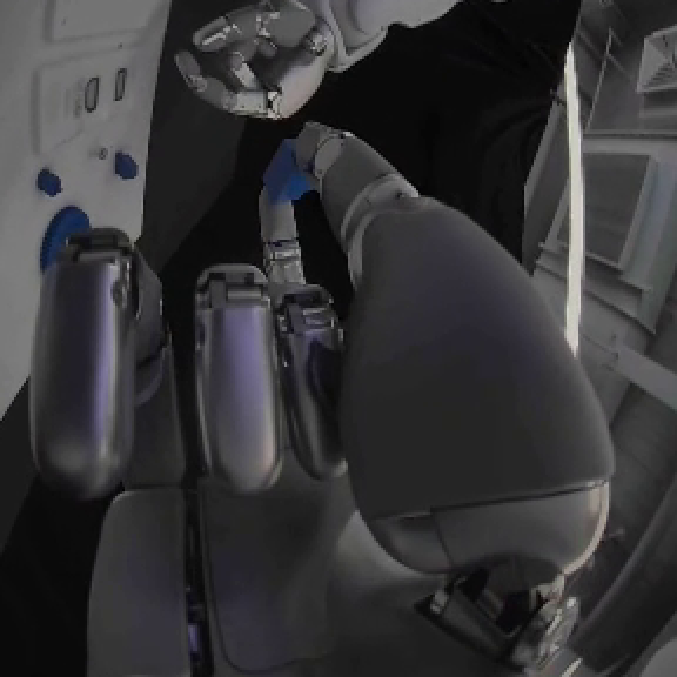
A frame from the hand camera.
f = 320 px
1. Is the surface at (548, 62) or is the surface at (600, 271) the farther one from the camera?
That would be the surface at (600, 271).
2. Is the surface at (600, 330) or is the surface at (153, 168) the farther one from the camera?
That would be the surface at (600, 330).
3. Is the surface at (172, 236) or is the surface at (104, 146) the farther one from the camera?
That would be the surface at (172, 236).
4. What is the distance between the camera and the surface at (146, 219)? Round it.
The depth is 40 centimeters.
